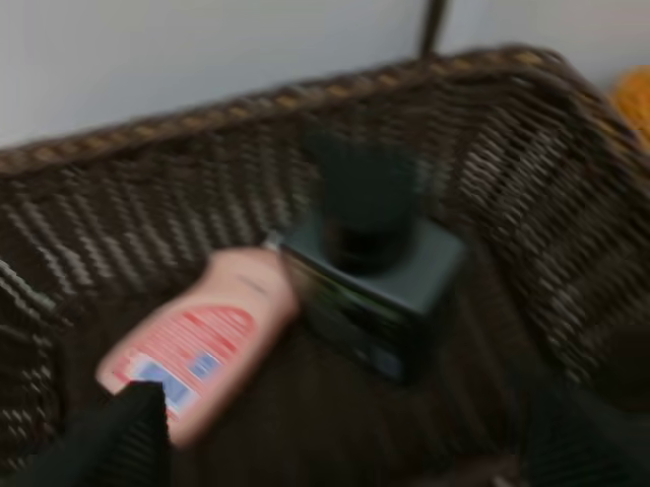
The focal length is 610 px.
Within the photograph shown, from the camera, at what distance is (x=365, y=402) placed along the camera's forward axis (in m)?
0.323

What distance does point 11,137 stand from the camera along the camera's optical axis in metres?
0.371

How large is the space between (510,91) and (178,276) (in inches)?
8.43

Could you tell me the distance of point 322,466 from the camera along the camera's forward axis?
0.306 meters

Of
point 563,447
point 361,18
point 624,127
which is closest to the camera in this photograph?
point 563,447

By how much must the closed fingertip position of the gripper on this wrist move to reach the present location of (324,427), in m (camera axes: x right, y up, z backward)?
(-0.007, -0.062, -0.192)

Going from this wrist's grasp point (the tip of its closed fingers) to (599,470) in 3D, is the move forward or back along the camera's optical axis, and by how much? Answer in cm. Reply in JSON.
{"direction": "back", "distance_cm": 3.0}

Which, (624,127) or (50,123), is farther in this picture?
(50,123)

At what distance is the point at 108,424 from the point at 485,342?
272 mm

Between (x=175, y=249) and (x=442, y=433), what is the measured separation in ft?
0.591

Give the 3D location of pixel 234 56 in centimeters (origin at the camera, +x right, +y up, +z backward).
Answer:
(-5.7, 11.2, -36.4)

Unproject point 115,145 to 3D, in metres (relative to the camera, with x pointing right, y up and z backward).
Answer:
(-0.101, 0.048, -0.291)

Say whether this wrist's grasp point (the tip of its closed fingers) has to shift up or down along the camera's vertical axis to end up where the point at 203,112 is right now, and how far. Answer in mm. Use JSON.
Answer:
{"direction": "up", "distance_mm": 95}

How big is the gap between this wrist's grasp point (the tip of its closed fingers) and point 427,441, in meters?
0.205

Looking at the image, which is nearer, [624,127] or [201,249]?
[624,127]

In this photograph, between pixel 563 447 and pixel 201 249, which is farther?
pixel 201 249

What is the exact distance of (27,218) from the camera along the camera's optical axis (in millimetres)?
312

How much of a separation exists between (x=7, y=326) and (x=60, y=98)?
0.132 metres

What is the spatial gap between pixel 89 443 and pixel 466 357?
10.56 inches

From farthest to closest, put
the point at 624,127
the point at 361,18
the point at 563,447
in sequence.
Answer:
the point at 361,18 > the point at 624,127 > the point at 563,447

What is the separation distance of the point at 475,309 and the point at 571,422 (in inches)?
9.99

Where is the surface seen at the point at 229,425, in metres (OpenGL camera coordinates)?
(-0.052, -0.091, -0.316)

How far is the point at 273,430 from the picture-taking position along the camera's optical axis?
31.5 cm

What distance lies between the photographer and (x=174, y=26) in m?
0.340

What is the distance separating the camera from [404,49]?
387mm

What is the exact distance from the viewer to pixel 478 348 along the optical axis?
0.339 m

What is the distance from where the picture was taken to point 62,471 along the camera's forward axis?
0.284ft
